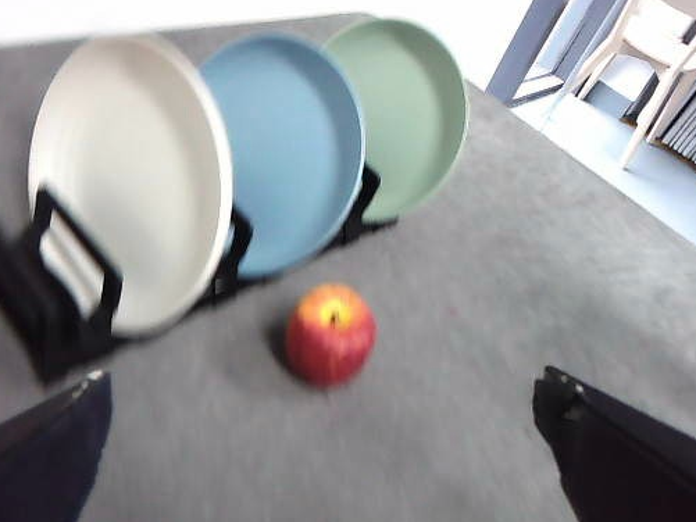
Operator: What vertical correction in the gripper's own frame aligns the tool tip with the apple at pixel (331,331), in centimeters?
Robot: Go 13.9 centimeters down.
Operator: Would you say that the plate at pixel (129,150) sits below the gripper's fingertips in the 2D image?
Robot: No.
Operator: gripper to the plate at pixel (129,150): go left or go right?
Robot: Should be left.
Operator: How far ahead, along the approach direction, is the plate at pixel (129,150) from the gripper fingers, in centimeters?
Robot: Approx. 36.9 centimeters.
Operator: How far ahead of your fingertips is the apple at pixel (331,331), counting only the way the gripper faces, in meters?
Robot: About 0.305 meters, forward only.
